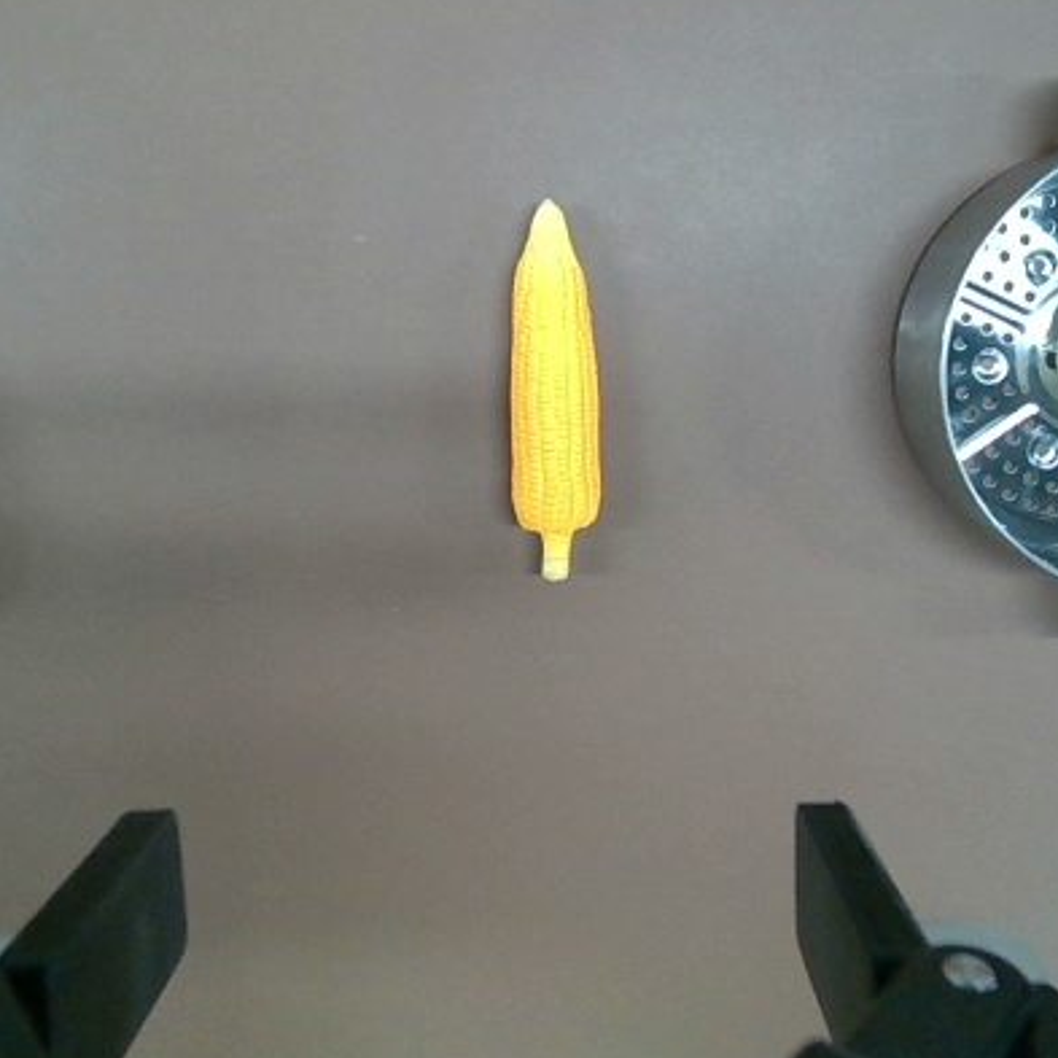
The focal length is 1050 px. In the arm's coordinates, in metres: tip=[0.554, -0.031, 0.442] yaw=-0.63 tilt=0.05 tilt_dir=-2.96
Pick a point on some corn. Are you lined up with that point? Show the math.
Corn: pixel (558, 405)
Going straight down, the gripper lands at: (558, 444)
Error right in the image ~ 0.000 m
Error up in the image ~ 0.021 m
Image right, in the arm's axes = (cos(yaw), sin(yaw)) = (cos(-0.63), sin(-0.63)) = (0.808, -0.589)
Image up, in the arm's axes = (-sin(yaw), cos(yaw)) = (0.589, 0.808)
Move = error right * image right + error up * image up = 0.000 * (0.808, -0.589) + 0.021 * (0.589, 0.808) = (0.012, 0.017) m
Target = tip + move = (0.554, -0.031) + (0.012, 0.017) = (0.566, -0.014) m
Distance to move = sqrt(0.012**2 + 0.017**2) = 0.021 m
Lined up (within 0.02 m)? 0.021 >= 0.02, so no
